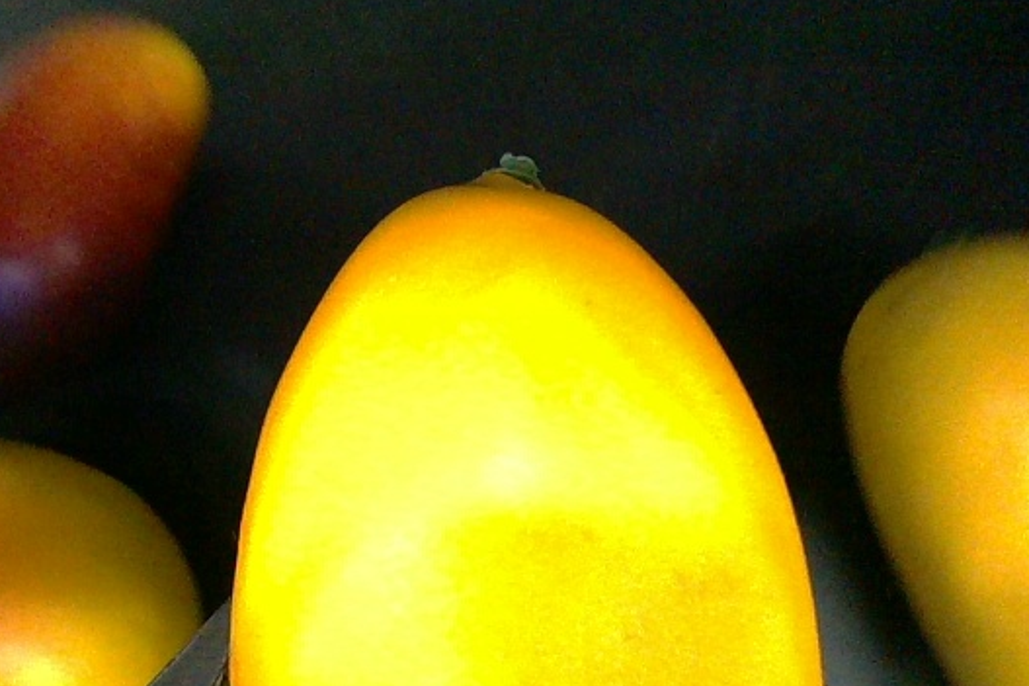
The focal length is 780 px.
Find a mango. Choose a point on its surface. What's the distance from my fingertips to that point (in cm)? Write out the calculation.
Where the fingertips would meet: pixel (471, 616), depth ~ 10.0 cm
Mango: pixel (512, 513), depth ~ 6.3 cm
Ahead = object depth - fingertip depth = 6.3 - 10.0 = -3.7 cm
Right of the fingertips ~ 0.0 cm
Down from the fingertips ~ -1.7 cm
Straight-line distance = sqrt(ahead**2 + right**2 + down**2) = sqrt((-3.7)**2 + 0.0**2 + (-1.7)**2) = 4.1 cm
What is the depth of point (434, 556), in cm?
6.2
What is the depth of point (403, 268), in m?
0.07
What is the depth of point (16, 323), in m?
0.19
